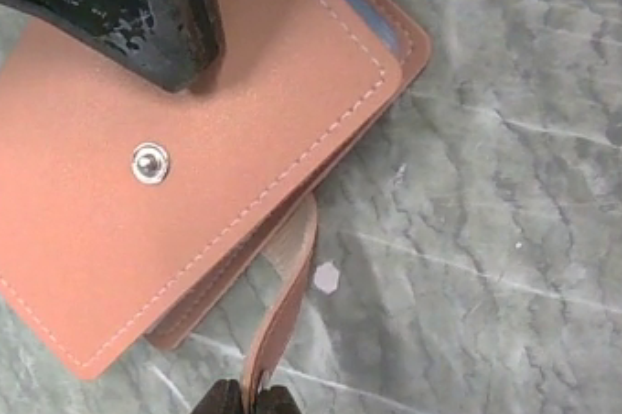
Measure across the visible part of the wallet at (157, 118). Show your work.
True size ≈ 7.7 cm
Edge pixels: (24, 31), (315, 222)
Apparent size = √((315 - 24)² + (222 - 31)²) = 348 px
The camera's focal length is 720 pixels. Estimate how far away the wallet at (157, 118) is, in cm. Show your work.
Distance = focal length · true size / apparent size = 720 · 7.7 / 348 = 15.9 cm
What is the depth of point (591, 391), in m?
0.165
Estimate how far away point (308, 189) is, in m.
0.159
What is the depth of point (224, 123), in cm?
14.7
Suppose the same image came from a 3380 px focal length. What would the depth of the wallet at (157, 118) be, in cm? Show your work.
Distance = focal length · true size / apparent size = 3380 · 7.7 / 348 = 74.8 cm
